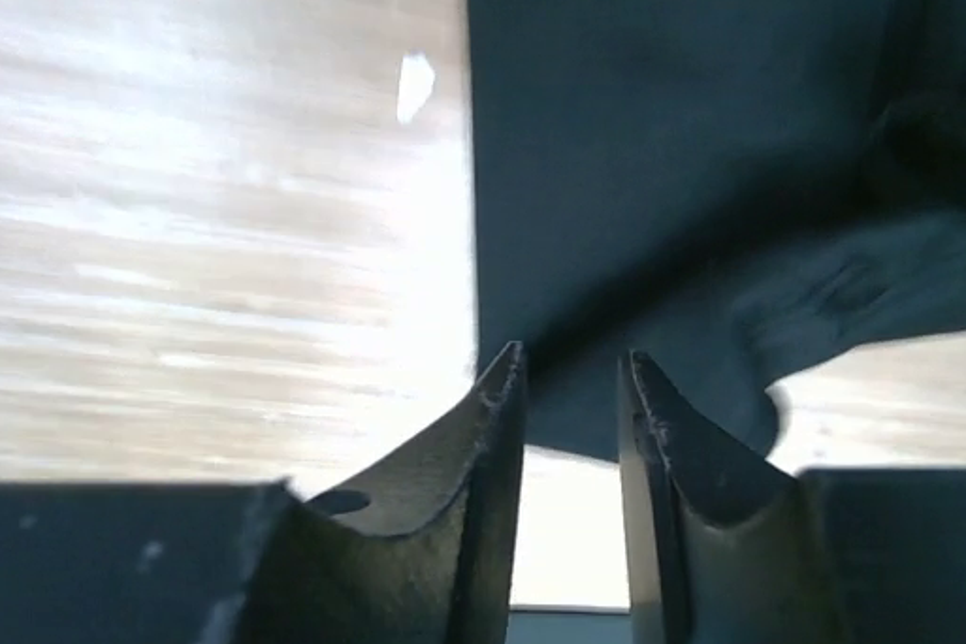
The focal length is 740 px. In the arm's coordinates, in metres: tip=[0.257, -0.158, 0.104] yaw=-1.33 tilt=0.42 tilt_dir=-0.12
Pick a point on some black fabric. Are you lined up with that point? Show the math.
Black fabric: pixel (823, 76)
Spot straight below the gripper: (534, 196)
Error right in the image ≈ 0.087 m
Error up in the image ≈ 0.034 m
Image right, in the arm's axes = (cos(yaw), sin(yaw)) = (cos(-1.33), sin(-1.33)) = (0.238, -0.971)
Image up, in the arm's axes = (-sin(yaw), cos(yaw)) = (0.971, 0.238)
Move = error right × image right + error up × image up = 0.087 × (0.238, -0.971) + 0.034 × (0.971, 0.238) = (0.054, -0.076) m
New position = tip + move = (0.257, -0.158) + (0.054, -0.076) = (0.311, -0.234) m
Length of the move = √(0.054² + (-0.076)²) = 0.093 m
Lined up (within 0.02 m)? 0.093 ≥ 0.02, so no
